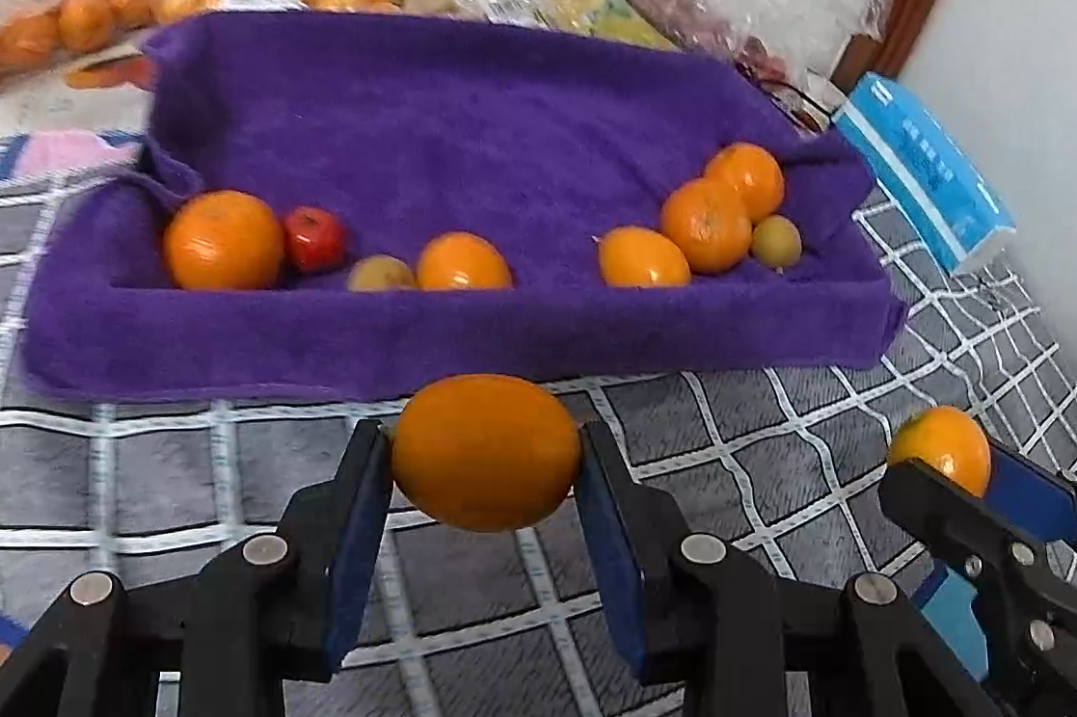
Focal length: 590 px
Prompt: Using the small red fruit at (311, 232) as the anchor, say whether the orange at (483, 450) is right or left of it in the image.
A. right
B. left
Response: A

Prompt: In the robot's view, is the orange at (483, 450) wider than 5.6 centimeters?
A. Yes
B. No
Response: B

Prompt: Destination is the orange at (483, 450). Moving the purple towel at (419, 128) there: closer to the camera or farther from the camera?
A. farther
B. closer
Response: B

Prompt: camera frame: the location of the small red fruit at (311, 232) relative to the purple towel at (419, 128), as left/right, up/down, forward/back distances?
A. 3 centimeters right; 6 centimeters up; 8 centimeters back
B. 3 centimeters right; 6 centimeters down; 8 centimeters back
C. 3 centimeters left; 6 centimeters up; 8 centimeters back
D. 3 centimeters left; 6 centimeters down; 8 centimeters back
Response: D

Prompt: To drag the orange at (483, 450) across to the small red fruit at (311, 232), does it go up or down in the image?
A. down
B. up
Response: B

